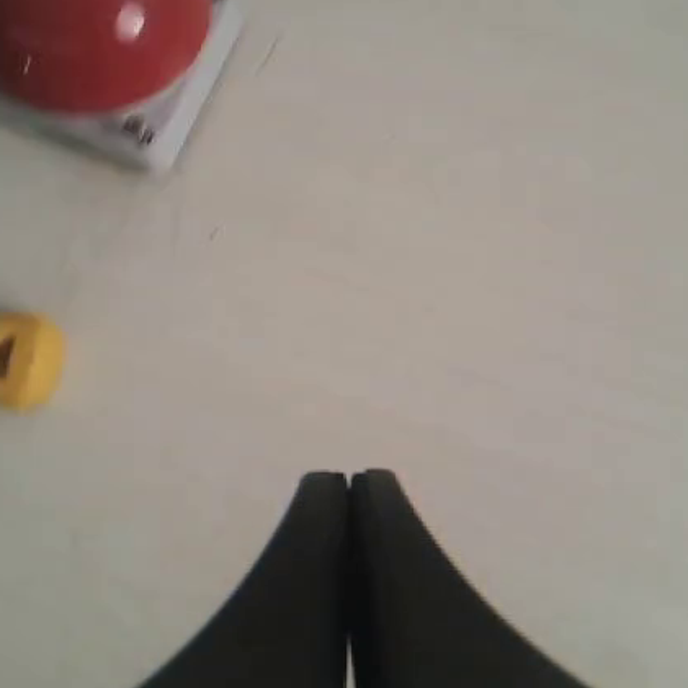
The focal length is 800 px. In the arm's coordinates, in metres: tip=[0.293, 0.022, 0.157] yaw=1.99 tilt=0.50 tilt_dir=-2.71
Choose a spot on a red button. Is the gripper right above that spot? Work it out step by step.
Red button: pixel (72, 28)
Going straight down, the gripper lands at: (338, 465)
Error right in the picture ≈ -0.089 m
Error up in the picture ≈ 0.142 m
Picture right, in the arm's axes = (cos(yaw), sin(yaw)) = (cos(1.99), sin(1.99)) = (-0.407, 0.913)
Picture up, in the arm's axes = (-sin(yaw), cos(yaw)) = (-0.913, -0.407)
Move = error right × picture right + error up × picture up = -0.089 × (-0.407, 0.913) + 0.142 × (-0.913, -0.407) = (-0.093, -0.139) m
Goal = tip + move = (0.293, 0.022) + (-0.093, -0.139) = (0.200, -0.117) m
Distance to move = √((-0.093)² + (-0.139)²) = 0.167 m
Lined up (within 0.02 m)? 0.167 ≥ 0.02, so no
